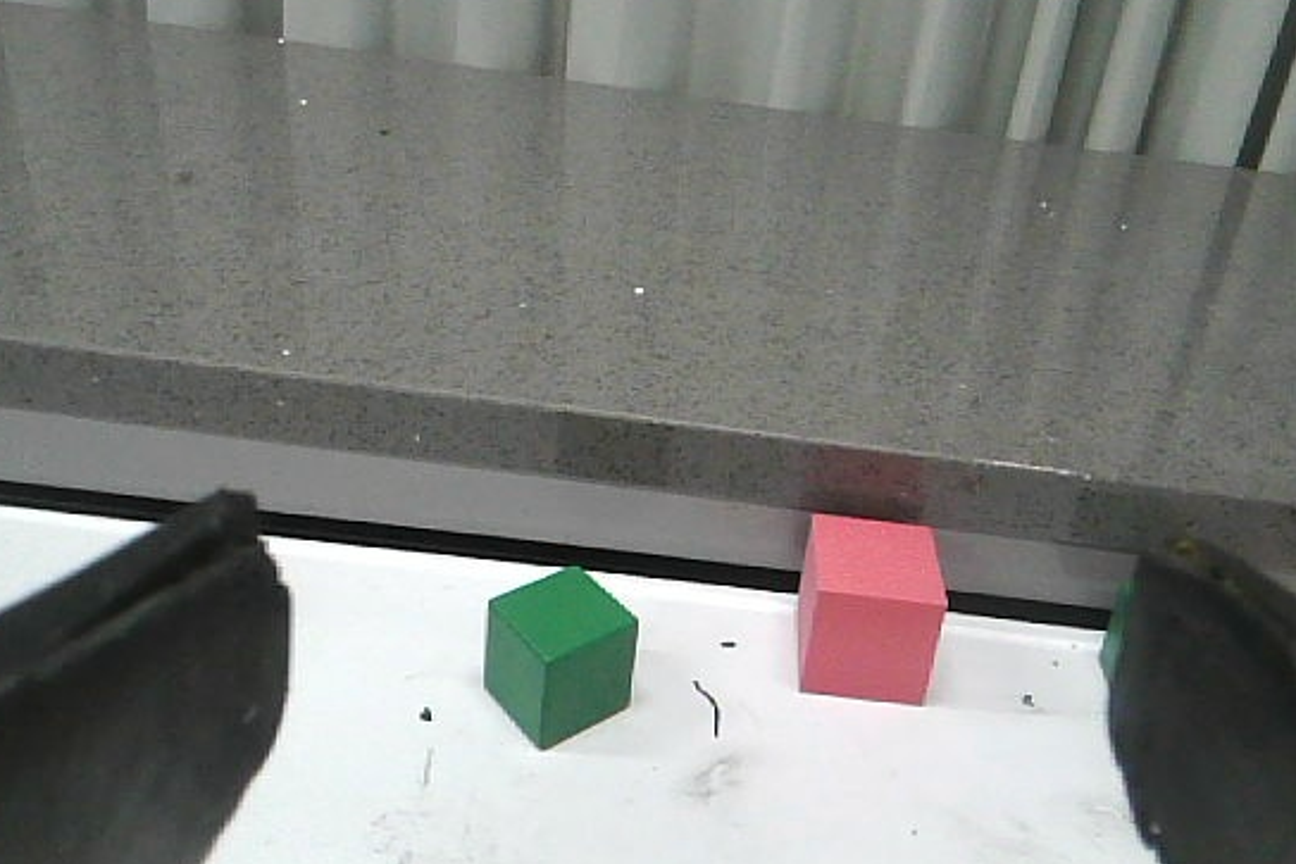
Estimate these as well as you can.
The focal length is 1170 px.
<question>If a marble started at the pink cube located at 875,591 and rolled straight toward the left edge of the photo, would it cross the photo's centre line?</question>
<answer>Yes</answer>
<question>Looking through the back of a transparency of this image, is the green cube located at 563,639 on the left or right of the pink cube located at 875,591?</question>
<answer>Right</answer>
